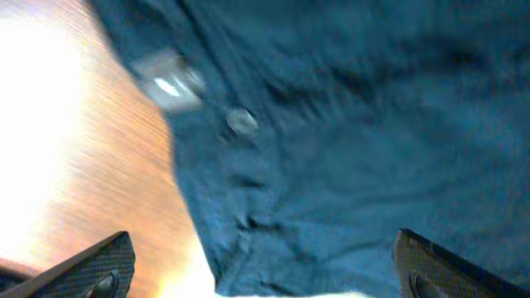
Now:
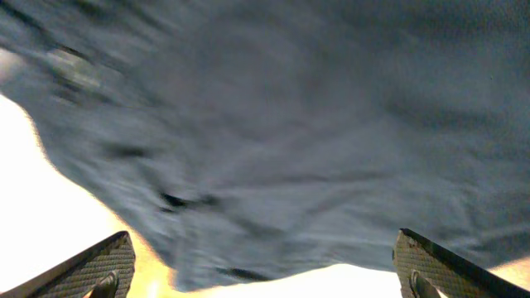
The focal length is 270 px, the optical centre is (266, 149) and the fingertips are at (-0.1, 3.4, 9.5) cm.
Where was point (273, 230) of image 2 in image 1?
[313, 257]
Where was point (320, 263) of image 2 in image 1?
[336, 289]
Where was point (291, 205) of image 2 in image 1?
[334, 240]
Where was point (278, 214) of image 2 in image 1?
[321, 245]
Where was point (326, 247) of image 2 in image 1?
[346, 276]
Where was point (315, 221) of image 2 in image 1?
[347, 256]
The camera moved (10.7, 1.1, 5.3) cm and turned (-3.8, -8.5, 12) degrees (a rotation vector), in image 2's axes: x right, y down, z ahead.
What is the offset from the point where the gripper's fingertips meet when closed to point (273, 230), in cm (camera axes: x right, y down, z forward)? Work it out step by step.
In image 1: (313, 257)
Lens distortion: small
With the camera's turn undone = (313, 257) rotated by (3.8, 8.5, -12) degrees = (374, 225)
Disparity in x = 374 - 273 = 101 px
Pixels from centre = 374 - 266 = 108 px
Depth = (focal length * move right - pixels from centre * move ahead) / disparity = (270 * 10.7 - 108 * 5.3) / 101 = (2889 - 572.4) / 101 = 2316.6 / 101 = 22.9 cm
Right of the camera = (x - centre x) * depth / focal length = (273 - 266) * 22.9 / 270 = 0.6 cm
Down from the camera = (y - centre y) * depth / focal length = (230 - 149) * 22.9 / 270 = 6.9 cm
Offset = (right, down, depth) - fingertips = (0.6, 6.9, 22.9) - (-0.1, 3.4, 9.5) = (0.7, 3.5, 13.4) cm
If I closed now, would that point be between the fingertips? no
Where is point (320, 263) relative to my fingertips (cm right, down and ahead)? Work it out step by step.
In image 1: (336, 289)
Lens distortion: small
With the camera's turn undone = (336, 289) rotated by (3.8, 8.5, -12) degrees = (405, 252)
Disparity in x = 405 - 320 = 85 px
Pixels from centre = 405 - 266 = 139 px
Depth = (focal length * move right - pixels from centre * move ahead) / disparity = (270 * 10.7 - 139 * 5.3) / 85 = (2889 - 736.7) / 85 = 2152.3 / 85 = 25.3 cm
Right of the camera = (x - centre x) * depth / focal length = (320 - 266) * 25.3 / 270 = 5.1 cm
Down from the camera = (y - centre y) * depth / focal length = (263 - 149) * 25.3 / 270 = 10.7 cm
Offset = (right, down, depth) - fingertips = (5.1, 10.7, 25.3) - (-0.1, 3.4, 9.5) = (5.2, 7.3, 15.8) cm
If I closed now, would that point be between the fingertips? no
